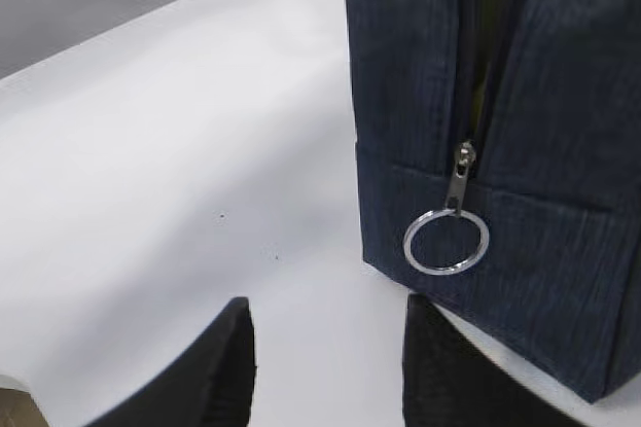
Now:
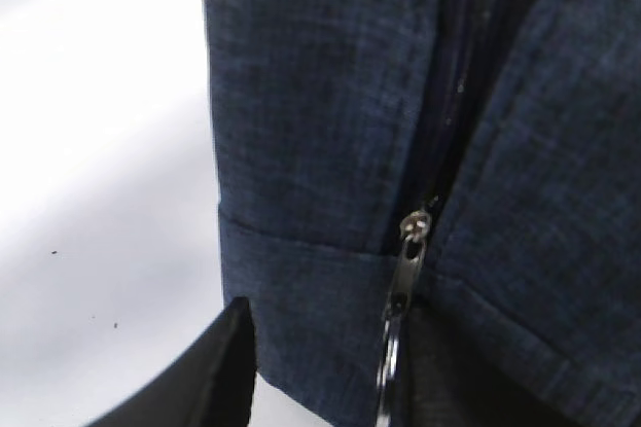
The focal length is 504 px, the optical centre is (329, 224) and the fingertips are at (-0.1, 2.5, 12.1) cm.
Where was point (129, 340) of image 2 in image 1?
[285, 266]
